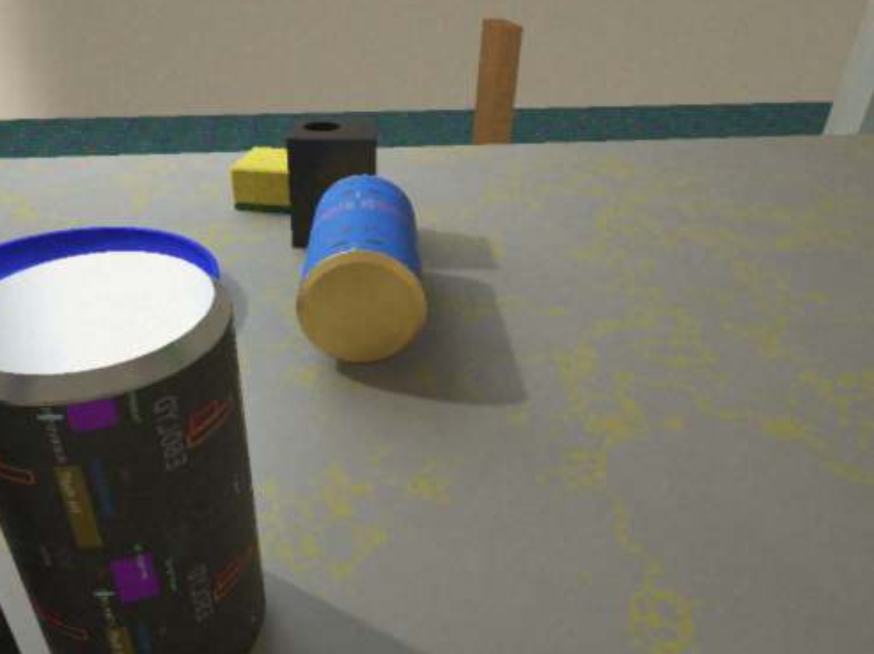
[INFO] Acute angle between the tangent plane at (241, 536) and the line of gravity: 0 deg
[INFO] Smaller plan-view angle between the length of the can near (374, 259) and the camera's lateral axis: 86 deg
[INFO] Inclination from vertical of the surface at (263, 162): 88 deg
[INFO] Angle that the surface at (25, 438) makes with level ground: 90 deg
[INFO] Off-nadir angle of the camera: 59 deg
